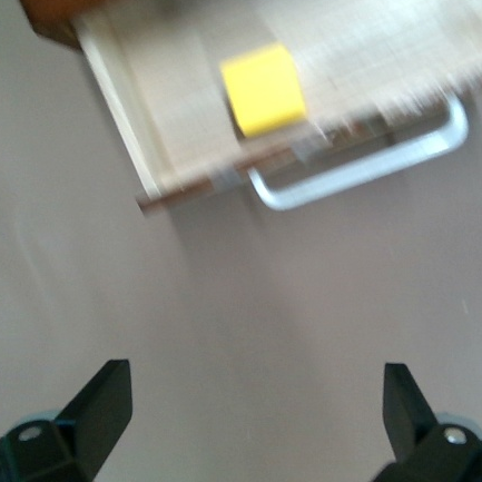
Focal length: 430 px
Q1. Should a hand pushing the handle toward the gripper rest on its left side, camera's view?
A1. No

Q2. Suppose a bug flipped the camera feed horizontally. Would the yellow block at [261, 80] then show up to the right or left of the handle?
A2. Right

